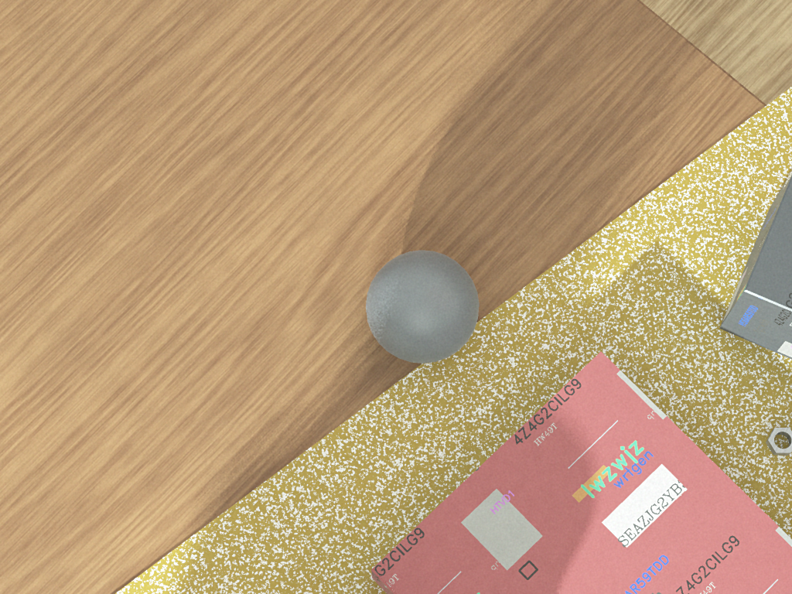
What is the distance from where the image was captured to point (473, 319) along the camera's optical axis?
0.884 meters

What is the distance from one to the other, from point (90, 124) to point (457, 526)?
0.968ft

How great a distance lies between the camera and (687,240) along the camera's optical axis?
93.5 centimetres

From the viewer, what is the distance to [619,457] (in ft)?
2.858

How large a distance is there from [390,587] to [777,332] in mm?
230

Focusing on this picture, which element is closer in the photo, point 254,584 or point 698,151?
point 254,584

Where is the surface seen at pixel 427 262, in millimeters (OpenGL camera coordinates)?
(15, 17, -877)

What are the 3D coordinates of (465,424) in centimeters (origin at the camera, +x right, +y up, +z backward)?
(3.6, -6.5, -90.7)

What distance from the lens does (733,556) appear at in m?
0.858

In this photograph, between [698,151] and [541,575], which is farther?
[698,151]

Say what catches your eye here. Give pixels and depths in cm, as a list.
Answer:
- nut [773,445]: 89.7 cm

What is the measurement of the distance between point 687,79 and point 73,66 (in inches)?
13.04

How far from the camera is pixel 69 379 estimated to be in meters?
0.916

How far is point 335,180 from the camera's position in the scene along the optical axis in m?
0.946

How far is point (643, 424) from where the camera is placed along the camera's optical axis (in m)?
0.876

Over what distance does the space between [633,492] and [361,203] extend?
8.29 inches

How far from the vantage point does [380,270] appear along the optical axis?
2.919 feet

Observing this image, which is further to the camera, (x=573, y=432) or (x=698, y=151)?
(x=698, y=151)
